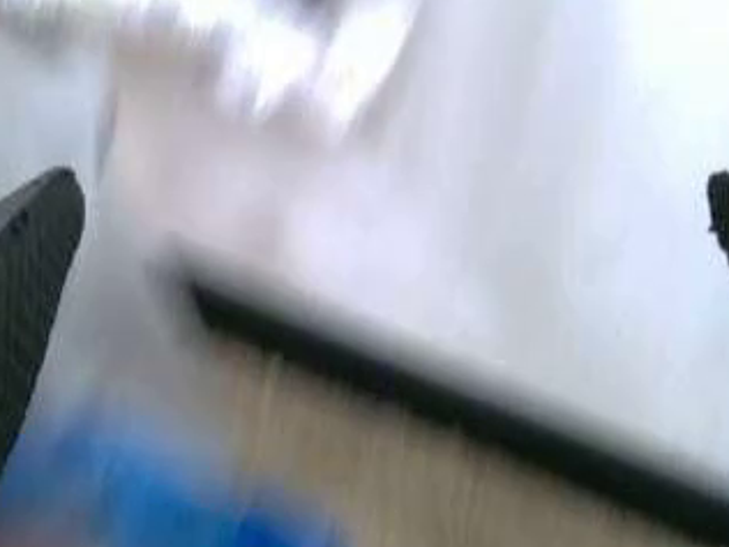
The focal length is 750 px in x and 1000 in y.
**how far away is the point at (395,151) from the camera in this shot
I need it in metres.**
0.541 metres

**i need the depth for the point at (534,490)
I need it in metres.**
0.575 metres

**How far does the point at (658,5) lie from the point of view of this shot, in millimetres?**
477 millimetres

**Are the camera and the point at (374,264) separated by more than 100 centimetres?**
no

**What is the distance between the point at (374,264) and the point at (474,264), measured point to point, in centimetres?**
7.5 centimetres

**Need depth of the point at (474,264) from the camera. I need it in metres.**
0.566 metres

